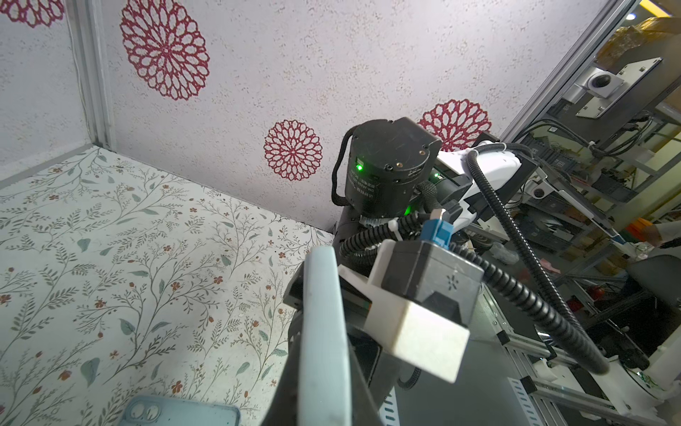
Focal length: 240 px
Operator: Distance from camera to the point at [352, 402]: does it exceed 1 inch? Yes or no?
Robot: yes
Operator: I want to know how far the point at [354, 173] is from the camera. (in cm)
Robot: roughly 18.2 centimeters
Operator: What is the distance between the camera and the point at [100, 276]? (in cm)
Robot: roughly 42.0 centimeters
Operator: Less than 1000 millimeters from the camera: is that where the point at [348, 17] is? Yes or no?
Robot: yes
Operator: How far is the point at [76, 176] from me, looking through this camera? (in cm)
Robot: roughly 55.5 centimeters
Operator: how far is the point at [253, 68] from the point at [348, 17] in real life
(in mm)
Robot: roughly 245 millimeters
